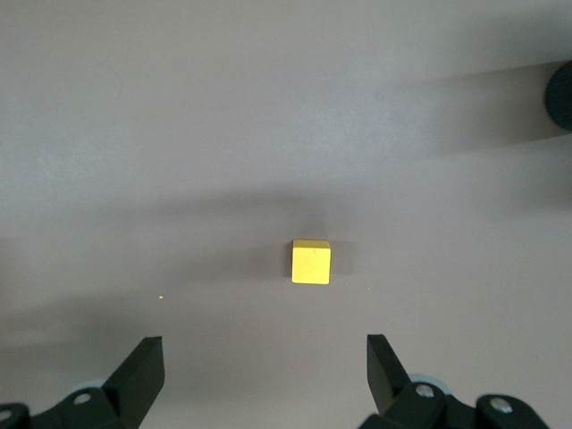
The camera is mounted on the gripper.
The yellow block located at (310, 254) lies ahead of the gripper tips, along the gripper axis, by 0.289 metres.
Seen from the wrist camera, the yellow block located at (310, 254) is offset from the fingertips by 0.043 metres right.
